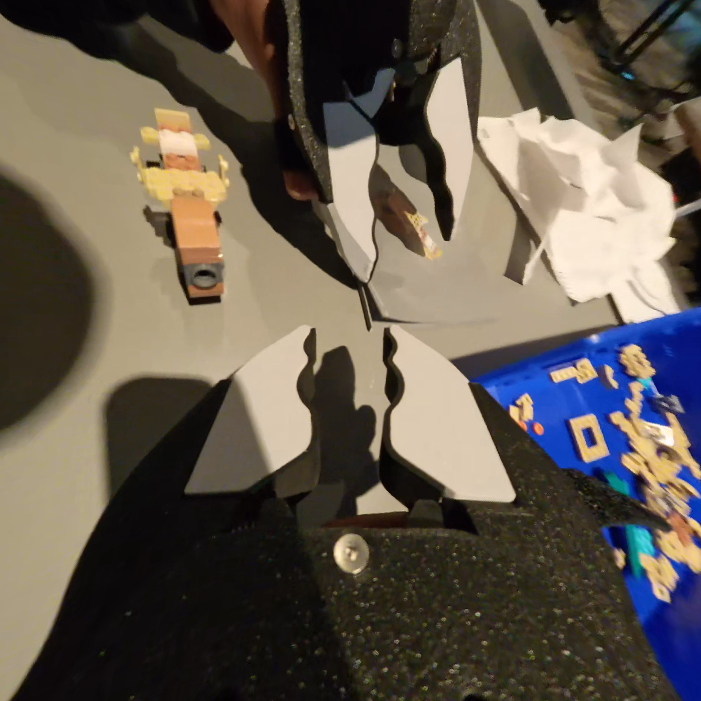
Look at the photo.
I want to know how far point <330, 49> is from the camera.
Around 4.8 inches.
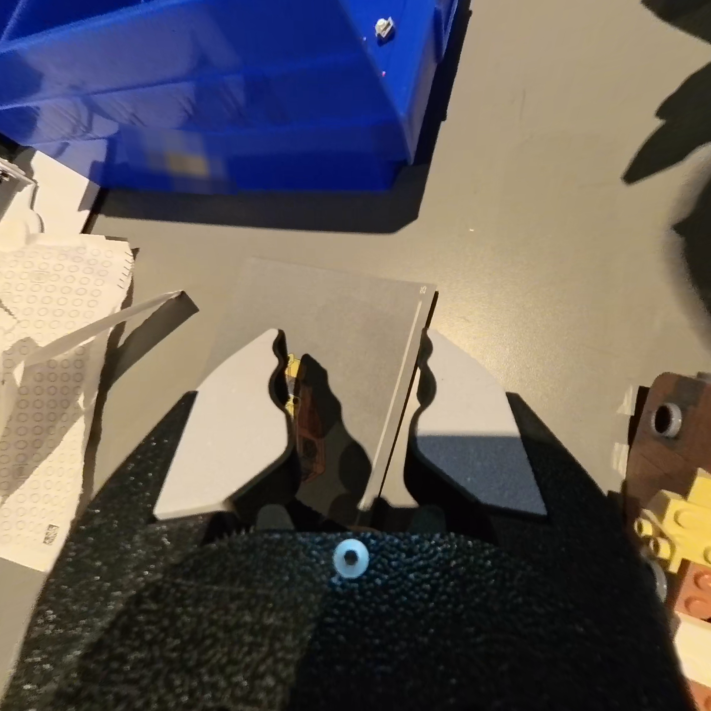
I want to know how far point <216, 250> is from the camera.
Around 8.3 inches.
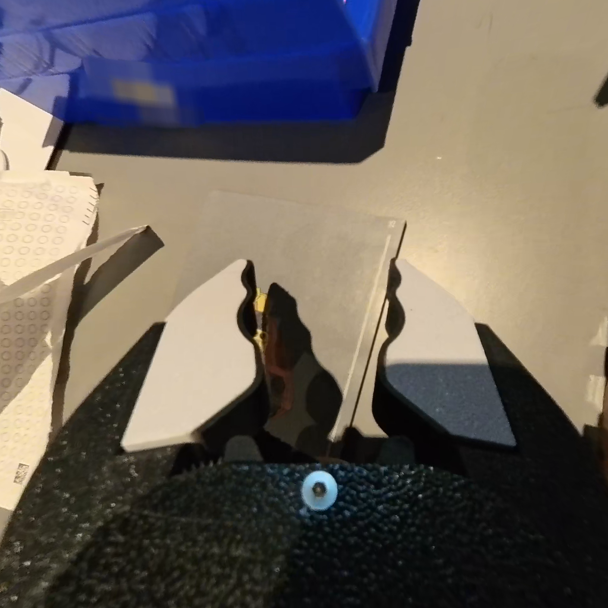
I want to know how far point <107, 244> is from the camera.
Around 7.7 inches.
